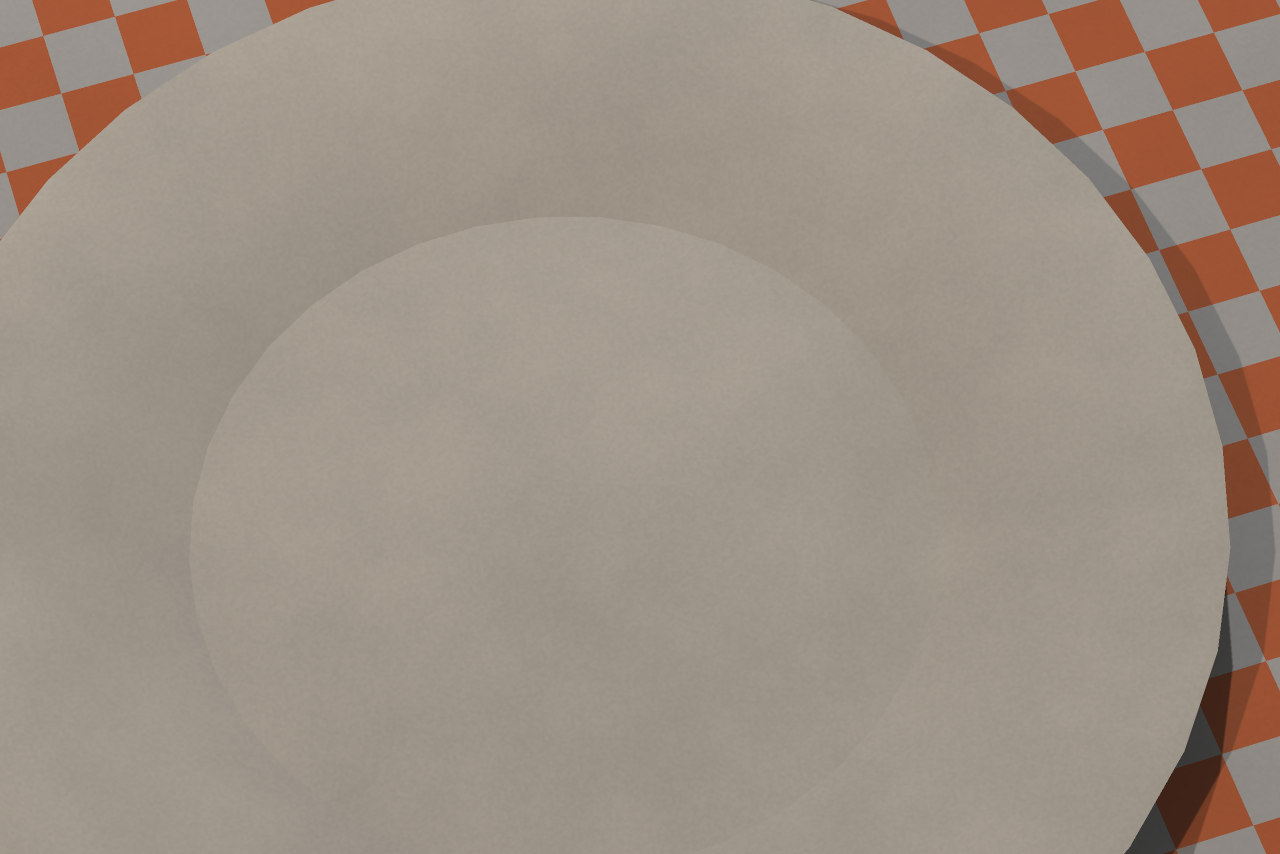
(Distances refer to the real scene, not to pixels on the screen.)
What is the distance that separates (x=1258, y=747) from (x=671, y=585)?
0.318 ft

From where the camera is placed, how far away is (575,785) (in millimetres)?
634

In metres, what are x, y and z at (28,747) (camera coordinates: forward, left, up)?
(0.628, 0.095, -0.050)

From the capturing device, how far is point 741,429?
66.6 centimetres

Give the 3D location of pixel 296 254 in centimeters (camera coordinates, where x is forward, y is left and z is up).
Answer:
(68.0, 5.8, 2.9)

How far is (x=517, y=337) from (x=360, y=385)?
2.8cm

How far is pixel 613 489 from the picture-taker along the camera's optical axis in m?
0.660

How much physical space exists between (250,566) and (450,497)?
0.113 ft

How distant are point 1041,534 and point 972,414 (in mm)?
26

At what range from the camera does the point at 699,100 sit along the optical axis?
0.690m

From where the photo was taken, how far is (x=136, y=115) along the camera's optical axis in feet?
2.248

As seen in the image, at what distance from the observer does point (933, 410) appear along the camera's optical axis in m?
0.666

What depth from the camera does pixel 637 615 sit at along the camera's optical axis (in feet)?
2.128

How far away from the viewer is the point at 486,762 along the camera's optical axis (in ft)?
2.086

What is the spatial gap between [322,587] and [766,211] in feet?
0.331

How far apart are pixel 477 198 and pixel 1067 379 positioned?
10.6 cm

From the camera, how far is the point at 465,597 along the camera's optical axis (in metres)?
0.651

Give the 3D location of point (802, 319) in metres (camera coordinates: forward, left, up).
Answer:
(0.677, -0.027, 0.018)
